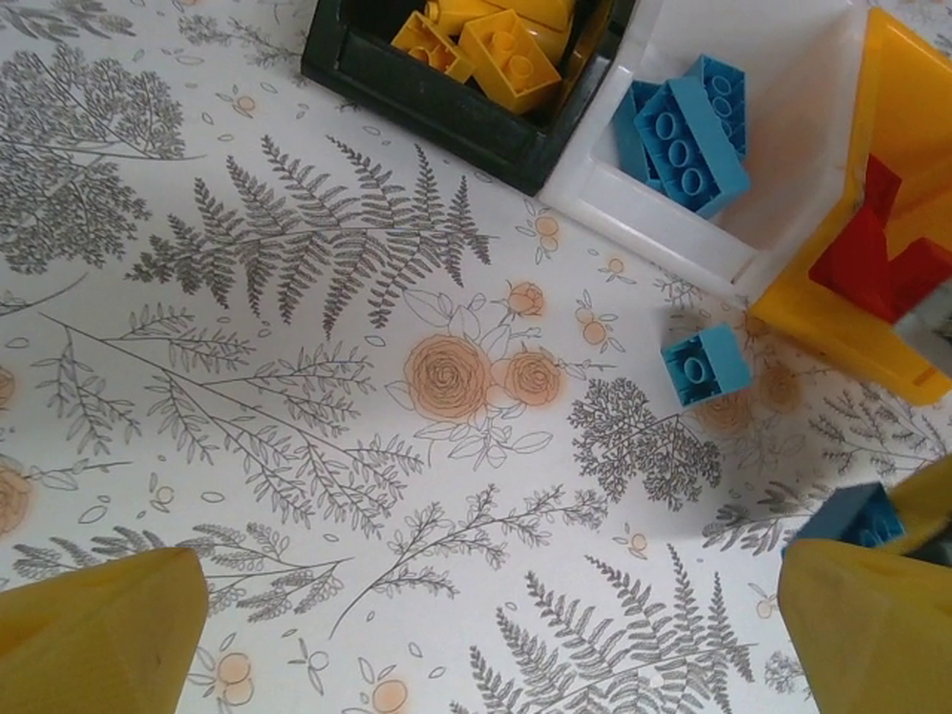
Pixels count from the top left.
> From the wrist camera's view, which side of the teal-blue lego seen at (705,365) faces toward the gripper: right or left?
left
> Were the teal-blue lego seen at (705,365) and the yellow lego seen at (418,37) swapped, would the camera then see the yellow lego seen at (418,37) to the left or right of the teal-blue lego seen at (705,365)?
right
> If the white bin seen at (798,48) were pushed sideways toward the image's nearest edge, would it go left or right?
right
